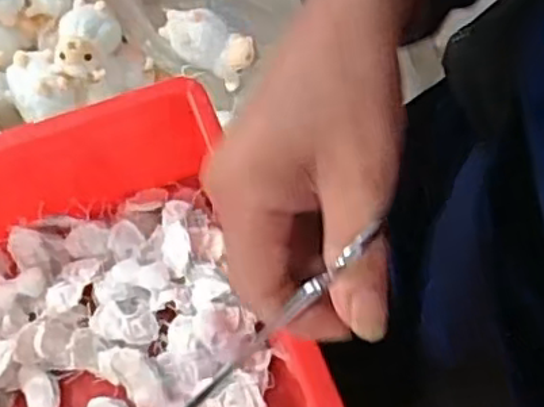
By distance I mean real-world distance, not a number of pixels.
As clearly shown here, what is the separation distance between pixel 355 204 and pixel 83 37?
699 millimetres

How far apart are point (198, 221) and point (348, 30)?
204mm

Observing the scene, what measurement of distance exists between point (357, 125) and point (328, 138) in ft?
0.039

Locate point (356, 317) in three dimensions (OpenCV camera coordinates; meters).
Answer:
(0.029, 0.039, 0.266)

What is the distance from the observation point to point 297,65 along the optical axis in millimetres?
284

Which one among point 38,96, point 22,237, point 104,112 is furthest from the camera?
point 38,96

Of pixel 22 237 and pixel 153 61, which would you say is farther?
pixel 153 61

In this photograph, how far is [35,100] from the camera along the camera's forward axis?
2.885 feet

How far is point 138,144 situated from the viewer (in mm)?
458

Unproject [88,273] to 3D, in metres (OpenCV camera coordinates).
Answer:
(-0.108, 0.041, 0.464)

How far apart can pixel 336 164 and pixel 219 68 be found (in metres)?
0.707

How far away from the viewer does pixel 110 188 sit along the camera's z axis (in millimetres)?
485

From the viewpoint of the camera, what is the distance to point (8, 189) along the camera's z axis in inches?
17.84

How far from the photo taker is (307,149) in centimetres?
27.5

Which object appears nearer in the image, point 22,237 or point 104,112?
point 104,112

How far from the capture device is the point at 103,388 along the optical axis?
0.450 m

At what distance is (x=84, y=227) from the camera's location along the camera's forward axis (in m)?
0.472

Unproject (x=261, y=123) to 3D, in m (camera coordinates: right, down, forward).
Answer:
(-0.004, -0.029, 0.279)

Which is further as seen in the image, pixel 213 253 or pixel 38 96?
pixel 38 96

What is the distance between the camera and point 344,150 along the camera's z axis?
275mm

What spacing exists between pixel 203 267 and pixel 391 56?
0.211m

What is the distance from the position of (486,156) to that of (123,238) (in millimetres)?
221

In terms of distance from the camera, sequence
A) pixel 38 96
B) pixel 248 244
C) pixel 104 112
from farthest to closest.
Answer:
pixel 38 96 → pixel 104 112 → pixel 248 244
